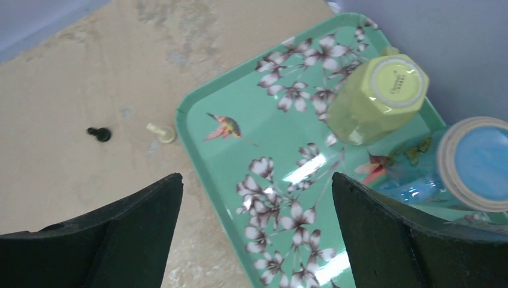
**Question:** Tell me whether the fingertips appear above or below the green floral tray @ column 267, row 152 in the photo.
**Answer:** below

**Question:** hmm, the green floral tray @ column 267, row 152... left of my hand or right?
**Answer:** right

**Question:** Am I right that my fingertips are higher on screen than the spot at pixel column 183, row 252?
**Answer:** yes

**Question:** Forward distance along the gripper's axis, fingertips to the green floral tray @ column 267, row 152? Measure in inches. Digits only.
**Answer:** 6.0

